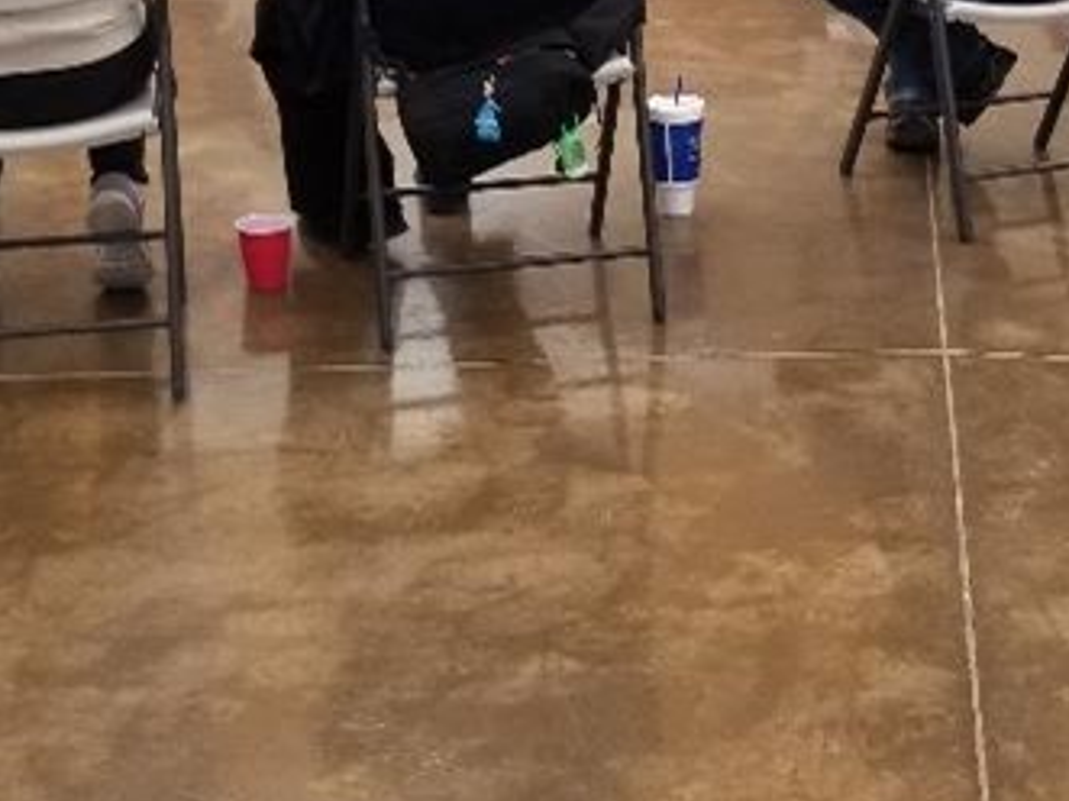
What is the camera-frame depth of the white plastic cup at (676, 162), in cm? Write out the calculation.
Edge pixels: (675, 91), (684, 217)
Actual span parallel to the image plane ~ 22.6 cm
Apparent span = sqrt((684 - 675)**2 + (217 - 91)**2) = 126 px
Focal length ~ 2380 px
Depth = focal length * actual span / apparent span = 2380 * 22.6 / 126 = 426.9 cm
